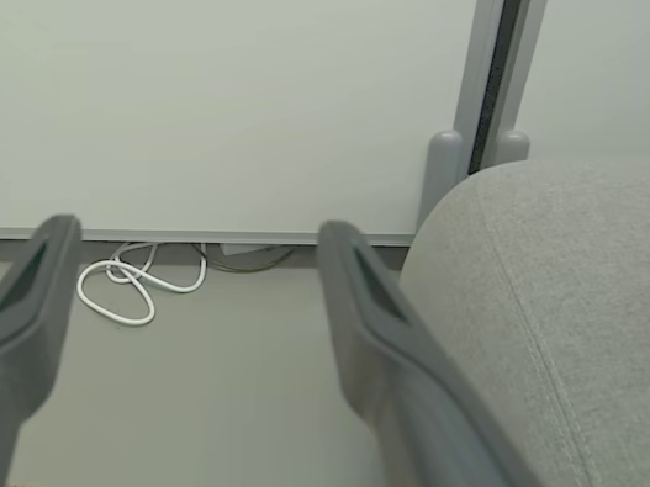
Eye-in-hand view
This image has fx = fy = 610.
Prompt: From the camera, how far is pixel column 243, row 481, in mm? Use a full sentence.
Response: Pixel column 243, row 481 sits 640 millimeters from the camera.

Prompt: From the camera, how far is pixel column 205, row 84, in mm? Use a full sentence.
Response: Pixel column 205, row 84 sits 723 millimeters from the camera.

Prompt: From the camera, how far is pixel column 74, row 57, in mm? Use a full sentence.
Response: Pixel column 74, row 57 sits 685 millimeters from the camera.

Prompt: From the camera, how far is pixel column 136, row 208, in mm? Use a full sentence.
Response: Pixel column 136, row 208 sits 826 millimeters from the camera.

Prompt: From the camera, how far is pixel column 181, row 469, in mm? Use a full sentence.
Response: Pixel column 181, row 469 sits 642 millimeters from the camera.

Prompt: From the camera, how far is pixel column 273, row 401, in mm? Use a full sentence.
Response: Pixel column 273, row 401 sits 728 millimeters from the camera.

